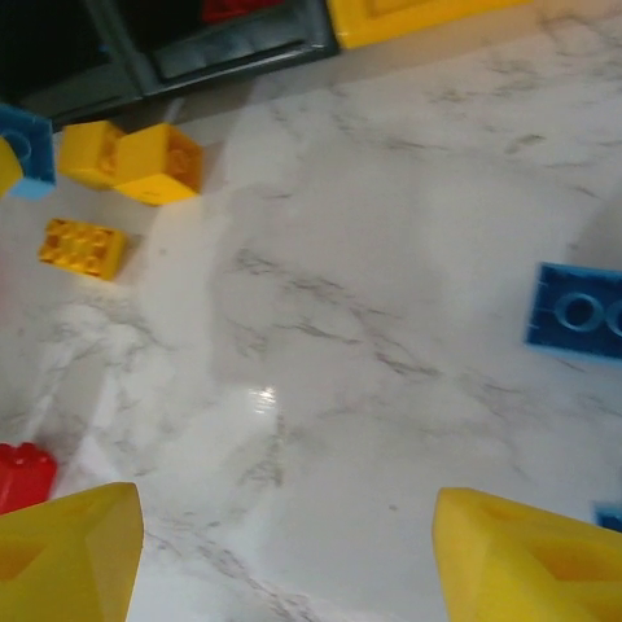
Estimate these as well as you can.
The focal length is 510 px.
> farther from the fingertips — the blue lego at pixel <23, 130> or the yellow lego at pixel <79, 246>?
the yellow lego
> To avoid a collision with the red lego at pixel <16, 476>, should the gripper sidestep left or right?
right
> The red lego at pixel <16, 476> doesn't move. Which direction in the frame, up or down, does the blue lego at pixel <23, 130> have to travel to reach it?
down
